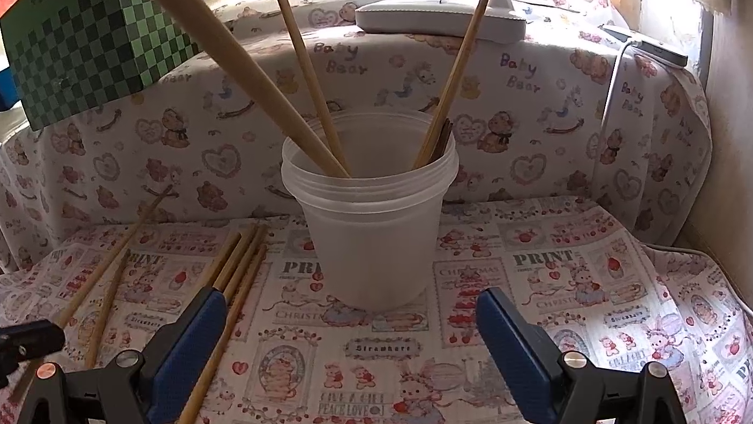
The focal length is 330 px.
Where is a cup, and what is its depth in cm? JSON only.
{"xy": [373, 238], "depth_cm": 16.4}
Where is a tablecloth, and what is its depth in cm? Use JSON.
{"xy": [566, 292], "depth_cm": 19.0}
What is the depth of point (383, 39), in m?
0.209
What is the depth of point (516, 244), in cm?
23.8
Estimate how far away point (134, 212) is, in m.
0.295
